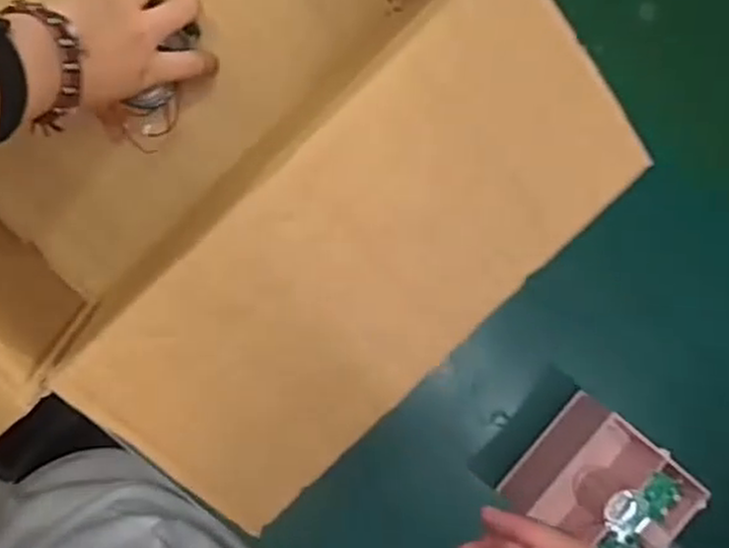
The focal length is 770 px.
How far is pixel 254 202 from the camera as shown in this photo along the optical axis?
1.167 feet

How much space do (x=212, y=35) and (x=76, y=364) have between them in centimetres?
26.1

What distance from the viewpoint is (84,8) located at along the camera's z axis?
0.43 metres

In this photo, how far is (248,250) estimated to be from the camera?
360mm

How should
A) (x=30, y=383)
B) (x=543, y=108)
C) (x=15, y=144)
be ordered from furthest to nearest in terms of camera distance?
(x=15, y=144), (x=543, y=108), (x=30, y=383)

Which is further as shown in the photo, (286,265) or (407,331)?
(407,331)

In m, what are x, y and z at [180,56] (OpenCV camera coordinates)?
(-0.115, -0.136, 0.462)

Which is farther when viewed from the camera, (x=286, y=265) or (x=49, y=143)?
(x=49, y=143)

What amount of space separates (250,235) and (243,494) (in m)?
0.15

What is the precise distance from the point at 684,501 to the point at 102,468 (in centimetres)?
42.5

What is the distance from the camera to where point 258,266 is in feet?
1.19

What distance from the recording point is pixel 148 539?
0.47m

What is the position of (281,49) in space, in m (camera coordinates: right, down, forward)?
(-0.057, -0.151, 0.508)

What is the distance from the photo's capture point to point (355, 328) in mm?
397

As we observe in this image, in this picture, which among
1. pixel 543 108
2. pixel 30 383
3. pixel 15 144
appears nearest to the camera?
pixel 30 383

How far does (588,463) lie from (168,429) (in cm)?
36.1

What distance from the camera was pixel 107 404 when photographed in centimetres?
35.8

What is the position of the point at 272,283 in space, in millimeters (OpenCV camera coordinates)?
(-45, 5, 369)

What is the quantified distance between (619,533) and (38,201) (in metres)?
0.49

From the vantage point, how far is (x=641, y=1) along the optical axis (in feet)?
1.96

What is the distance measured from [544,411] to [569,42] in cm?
32.1

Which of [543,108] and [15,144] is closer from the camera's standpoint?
[543,108]

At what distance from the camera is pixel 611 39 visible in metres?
0.60
